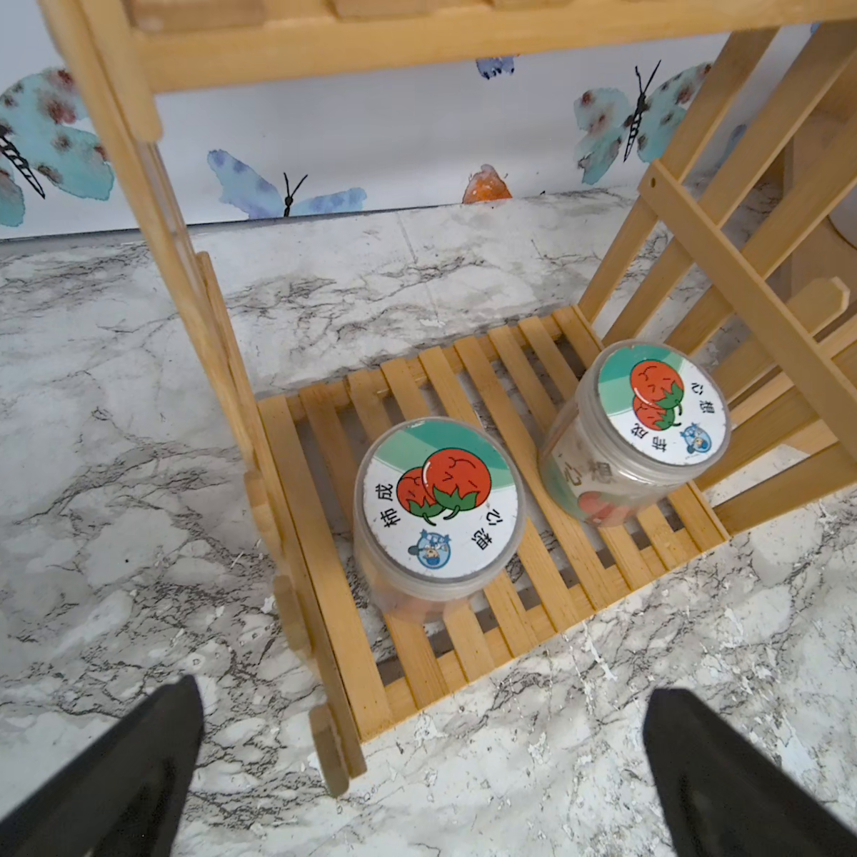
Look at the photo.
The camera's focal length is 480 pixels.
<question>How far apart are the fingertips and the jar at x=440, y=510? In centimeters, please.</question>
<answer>13.2 cm</answer>
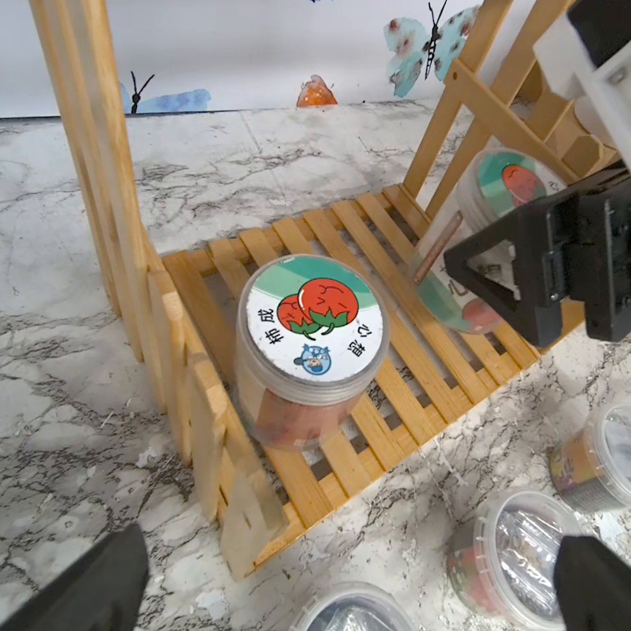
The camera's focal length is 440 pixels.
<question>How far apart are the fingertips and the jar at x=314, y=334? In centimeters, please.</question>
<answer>13.9 cm</answer>
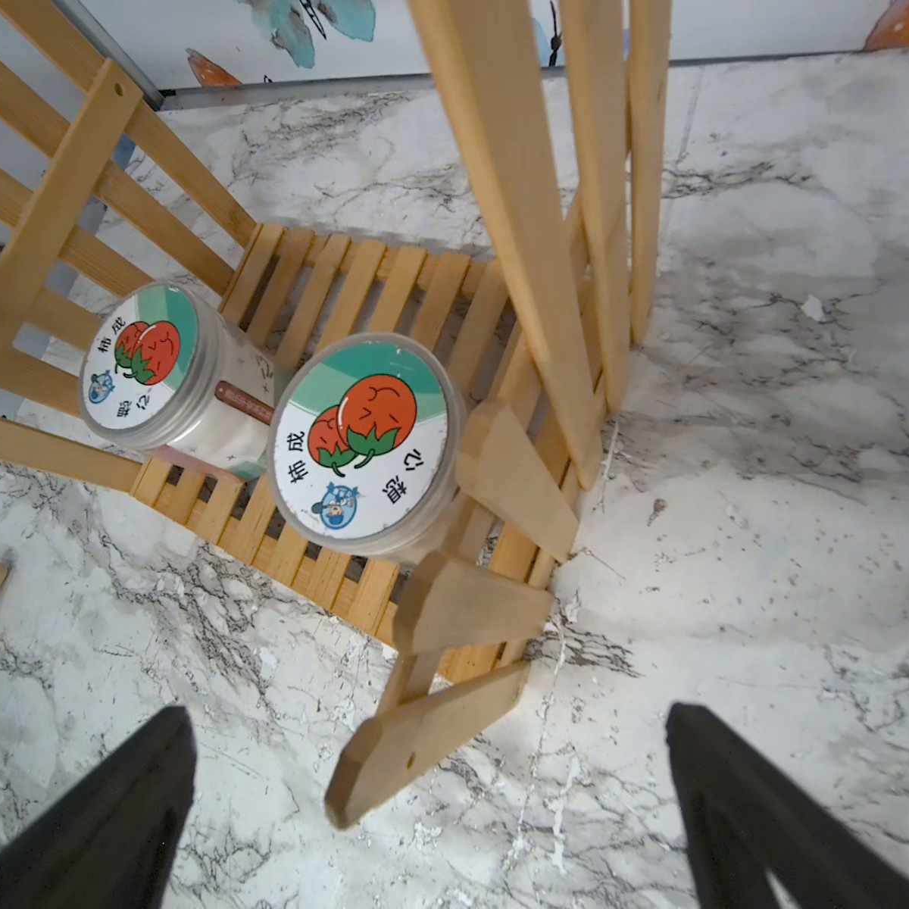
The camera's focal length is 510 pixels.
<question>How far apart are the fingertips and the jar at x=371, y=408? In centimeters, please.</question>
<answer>12.4 cm</answer>
